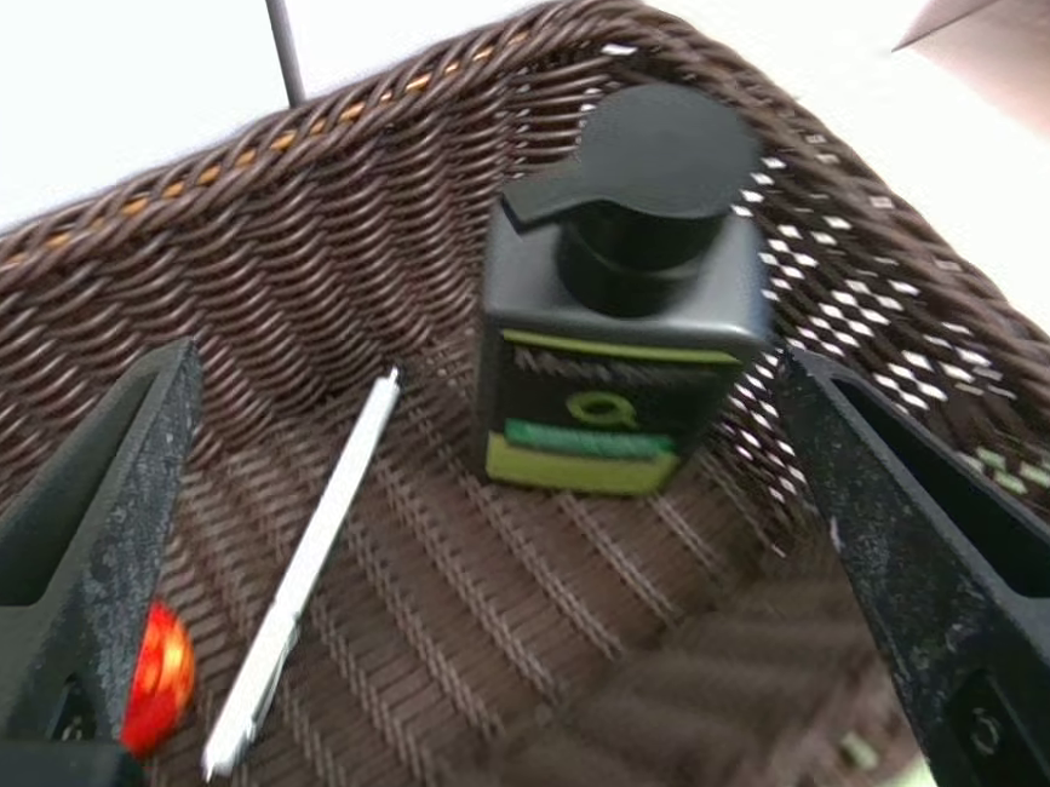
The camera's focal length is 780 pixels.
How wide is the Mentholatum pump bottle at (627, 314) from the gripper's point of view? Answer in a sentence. Side to side, the width of the Mentholatum pump bottle at (627, 314) is about 5.8 centimeters.
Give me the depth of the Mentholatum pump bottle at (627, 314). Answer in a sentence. Seen from the camera, the Mentholatum pump bottle at (627, 314) lies at a depth of 16.2 centimeters.
